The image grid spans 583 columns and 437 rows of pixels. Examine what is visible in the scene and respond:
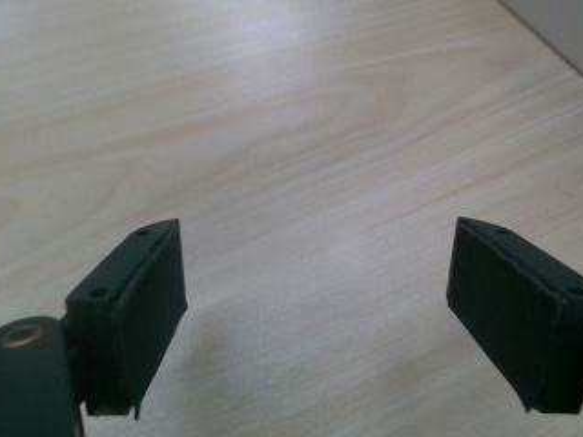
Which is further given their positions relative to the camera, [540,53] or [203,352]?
[540,53]

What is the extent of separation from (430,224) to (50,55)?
0.624ft

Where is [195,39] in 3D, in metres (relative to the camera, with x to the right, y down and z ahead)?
(-0.048, -0.090, 0.196)

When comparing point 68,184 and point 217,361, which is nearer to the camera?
point 217,361

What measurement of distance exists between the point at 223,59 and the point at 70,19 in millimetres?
85

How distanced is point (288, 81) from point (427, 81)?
66mm

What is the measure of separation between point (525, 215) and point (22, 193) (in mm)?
196

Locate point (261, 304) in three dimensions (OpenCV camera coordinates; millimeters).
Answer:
(-10, 30, 135)

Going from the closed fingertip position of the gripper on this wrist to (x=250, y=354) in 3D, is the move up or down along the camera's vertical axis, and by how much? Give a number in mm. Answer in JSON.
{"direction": "down", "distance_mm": 36}

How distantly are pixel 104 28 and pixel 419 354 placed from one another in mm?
208

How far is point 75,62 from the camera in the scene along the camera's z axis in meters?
0.18

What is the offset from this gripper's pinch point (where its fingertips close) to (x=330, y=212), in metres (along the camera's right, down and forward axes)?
(0.009, -0.010, 0.040)

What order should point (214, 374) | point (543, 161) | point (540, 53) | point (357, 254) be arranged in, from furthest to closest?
point (540, 53) > point (543, 161) > point (357, 254) > point (214, 374)

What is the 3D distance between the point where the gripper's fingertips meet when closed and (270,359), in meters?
0.04

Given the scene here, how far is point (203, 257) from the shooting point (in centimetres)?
14.2

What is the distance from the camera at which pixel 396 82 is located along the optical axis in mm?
188

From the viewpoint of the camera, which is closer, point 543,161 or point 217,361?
point 217,361

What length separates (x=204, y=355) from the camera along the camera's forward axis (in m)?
0.13

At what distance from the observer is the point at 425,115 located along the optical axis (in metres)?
0.18

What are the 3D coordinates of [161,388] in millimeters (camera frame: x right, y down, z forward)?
(-40, 53, 121)

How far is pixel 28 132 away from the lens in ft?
0.53

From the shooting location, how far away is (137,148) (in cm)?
16.2

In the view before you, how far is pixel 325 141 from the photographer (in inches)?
6.68

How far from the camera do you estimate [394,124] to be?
0.577ft

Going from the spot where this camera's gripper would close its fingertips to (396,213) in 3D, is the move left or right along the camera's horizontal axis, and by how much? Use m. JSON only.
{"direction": "right", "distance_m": 0.035}

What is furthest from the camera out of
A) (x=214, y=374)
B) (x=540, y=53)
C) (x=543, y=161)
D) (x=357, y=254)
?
(x=540, y=53)

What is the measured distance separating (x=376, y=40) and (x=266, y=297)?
0.475 ft
